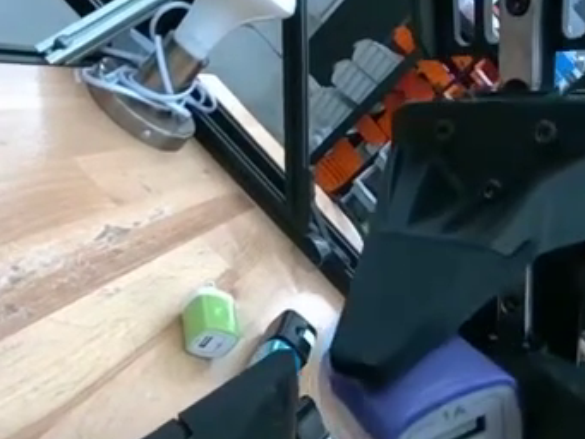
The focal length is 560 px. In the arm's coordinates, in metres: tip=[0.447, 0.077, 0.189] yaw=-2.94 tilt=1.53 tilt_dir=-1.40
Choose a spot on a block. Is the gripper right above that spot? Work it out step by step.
Block: at (434, 427)
Going straight down, the gripper lands at: (406, 369)
Error right in the picture ≈ 0.004 m
Error up in the picture ≈ -0.017 m
Picture right, in the arm's axes = (cos(yaw), sin(yaw)) = (cos(-2.94), sin(-2.94)) = (-0.980, -0.200)
Picture up, in the arm's axes = (-sin(yaw), cos(yaw)) = (0.200, -0.980)
Move = error right · picture right + error up · picture up = 0.004 · (-0.980, -0.200) + (-0.017) · (0.200, -0.980) = (-0.007, 0.016) m
New position = tip + move = (0.447, 0.077) + (-0.007, 0.016) = (0.440, 0.093) m
Distance to move = √((-0.007)² + 0.016²) = 0.017 m
Lined up (within 0.02 m)? 0.017 < 0.02, so yes
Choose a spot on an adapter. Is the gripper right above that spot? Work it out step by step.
Adapter: at (210, 321)
Going straight down, the gripper lands at: (406, 369)
Error right in the picture ≈ 0.000 m
Error up in the picture ≈ 0.211 m
Picture right, in the arm's axes = (cos(yaw), sin(yaw)) = (cos(-2.94), sin(-2.94)) = (-0.980, -0.200)
Picture up, in the arm's axes = (-sin(yaw), cos(yaw)) = (0.200, -0.980)
Move = error right · picture right + error up · picture up = 0.000 · (-0.980, -0.200) + 0.211 · (0.200, -0.980) = (0.042, -0.207) m
New position = tip + move = (0.447, 0.077) + (0.042, -0.207) = (0.489, -0.130) m
Distance to move = √(0.042² + (-0.207)²) = 0.211 m
Lined up (within 0.02 m)? 0.211 ≥ 0.02, so no
